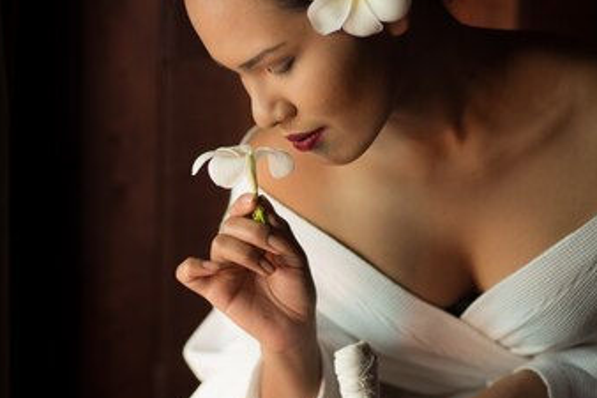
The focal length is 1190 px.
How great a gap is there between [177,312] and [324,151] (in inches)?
31.4

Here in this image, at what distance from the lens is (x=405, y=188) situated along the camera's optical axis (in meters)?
1.44

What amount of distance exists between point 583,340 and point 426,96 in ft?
1.12

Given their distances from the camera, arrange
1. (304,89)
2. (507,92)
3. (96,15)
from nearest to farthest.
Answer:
(304,89)
(507,92)
(96,15)

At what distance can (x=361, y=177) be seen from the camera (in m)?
1.45

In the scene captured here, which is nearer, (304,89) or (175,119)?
(304,89)

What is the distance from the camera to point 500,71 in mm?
1418

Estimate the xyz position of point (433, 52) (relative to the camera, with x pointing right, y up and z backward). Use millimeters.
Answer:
(155, 169, -1387)

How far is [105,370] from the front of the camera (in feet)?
6.59

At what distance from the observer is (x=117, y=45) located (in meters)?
1.85

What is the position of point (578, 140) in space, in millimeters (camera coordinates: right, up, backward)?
(325, 68, -1417)

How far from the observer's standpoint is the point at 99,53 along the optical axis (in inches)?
72.9

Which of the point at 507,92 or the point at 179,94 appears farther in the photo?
the point at 179,94

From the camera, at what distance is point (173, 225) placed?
1.94m

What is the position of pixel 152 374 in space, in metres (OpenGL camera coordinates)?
(-0.25, -0.30, -2.02)

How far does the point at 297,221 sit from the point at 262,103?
274 millimetres

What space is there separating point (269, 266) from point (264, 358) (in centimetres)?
22

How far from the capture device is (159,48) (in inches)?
73.3

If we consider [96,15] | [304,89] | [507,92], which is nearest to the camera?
[304,89]

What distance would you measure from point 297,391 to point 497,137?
15.0 inches

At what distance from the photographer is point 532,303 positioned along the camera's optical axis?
1.40 metres

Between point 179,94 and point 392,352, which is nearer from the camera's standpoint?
point 392,352

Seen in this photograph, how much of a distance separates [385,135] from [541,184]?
0.62 ft
